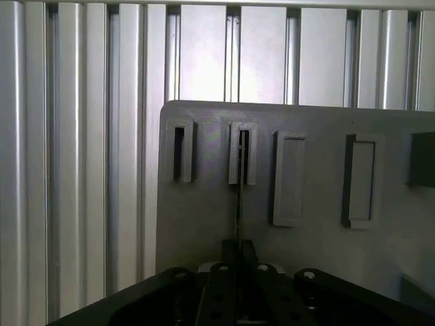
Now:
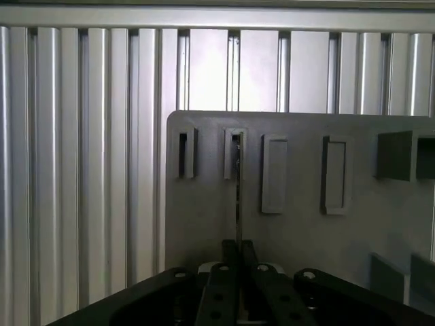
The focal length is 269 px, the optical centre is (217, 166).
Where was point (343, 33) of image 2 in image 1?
[363, 11]
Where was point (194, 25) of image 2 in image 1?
[186, 0]
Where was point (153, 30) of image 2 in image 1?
[137, 6]
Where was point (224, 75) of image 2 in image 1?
[222, 59]
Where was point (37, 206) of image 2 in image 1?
out of view
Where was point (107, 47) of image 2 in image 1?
[82, 25]
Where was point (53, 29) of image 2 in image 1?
[15, 3]
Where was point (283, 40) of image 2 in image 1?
[292, 19]
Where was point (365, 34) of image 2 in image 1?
[389, 12]
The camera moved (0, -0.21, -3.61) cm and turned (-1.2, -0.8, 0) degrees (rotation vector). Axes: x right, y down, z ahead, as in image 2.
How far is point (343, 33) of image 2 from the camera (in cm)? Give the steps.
Match in image 1: (363, 11)
Lens distortion: small
Corrected for the turn = (363, 11) rotated by (1.2, 0.8, 0) degrees = (370, 2)
Parallax in y = 2 - 33 = -31 px
Pixels from centre = 2 - 166 = -164 px
Depth = (focal length · move down - pixels from centre · move ahead) / parallax = (269 · (-0.21) - (-164) · (-3.61)) / (-31) = (-56.49 - 592.04) / (-31) = -648.53 / (-31) = 20.9 cm
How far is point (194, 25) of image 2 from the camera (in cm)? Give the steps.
Match in image 1: (186, 0)
Lens distortion: small
Corrected for the turn = (186, 0) rotated by (1.2, 0.8, 0) degrees = (189, -8)
Parallax in y = -8 - 25 = -33 px
Pixels from centre = -8 - 166 = -174 px
Depth = (focal length · move down - pixels from centre · move ahead) / parallax = (269 · (-0.21) - (-174) · (-3.61)) / (-33) = (-56.49 - 628.14) / (-33) = -684.63 / (-33) = 20.7 cm
